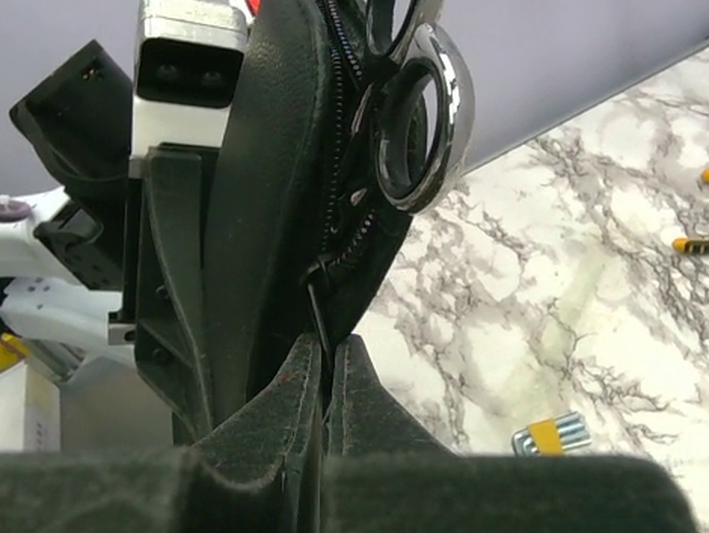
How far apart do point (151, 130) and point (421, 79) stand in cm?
15.9

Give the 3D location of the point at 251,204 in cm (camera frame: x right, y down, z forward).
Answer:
(-2.9, -1.7, 16.5)

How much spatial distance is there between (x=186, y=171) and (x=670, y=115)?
2.155 ft

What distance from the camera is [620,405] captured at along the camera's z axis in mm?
476

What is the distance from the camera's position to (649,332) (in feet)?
1.676

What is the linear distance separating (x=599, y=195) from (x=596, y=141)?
10.2 cm

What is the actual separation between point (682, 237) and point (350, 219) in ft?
1.676

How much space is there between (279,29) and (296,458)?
4.80 inches

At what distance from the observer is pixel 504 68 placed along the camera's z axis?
760mm

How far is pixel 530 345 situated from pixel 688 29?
1.867ft

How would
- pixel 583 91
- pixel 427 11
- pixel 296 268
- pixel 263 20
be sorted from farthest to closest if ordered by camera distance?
pixel 583 91
pixel 263 20
pixel 296 268
pixel 427 11

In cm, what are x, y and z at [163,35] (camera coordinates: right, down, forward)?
(-7.1, -8.5, 21.9)

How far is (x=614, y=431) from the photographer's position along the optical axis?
0.463 metres

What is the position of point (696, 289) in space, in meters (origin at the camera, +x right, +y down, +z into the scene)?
(0.306, 0.020, 0.524)

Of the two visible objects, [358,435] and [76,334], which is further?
[76,334]

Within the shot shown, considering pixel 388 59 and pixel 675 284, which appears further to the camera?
pixel 675 284

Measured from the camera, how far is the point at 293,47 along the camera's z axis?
149 mm

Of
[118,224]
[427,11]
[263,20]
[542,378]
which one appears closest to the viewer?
[427,11]

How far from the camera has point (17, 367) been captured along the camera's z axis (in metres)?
0.719

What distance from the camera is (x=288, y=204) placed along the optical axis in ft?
0.465

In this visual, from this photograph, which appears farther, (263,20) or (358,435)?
(263,20)

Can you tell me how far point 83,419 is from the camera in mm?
702

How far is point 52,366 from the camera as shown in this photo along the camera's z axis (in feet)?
2.496
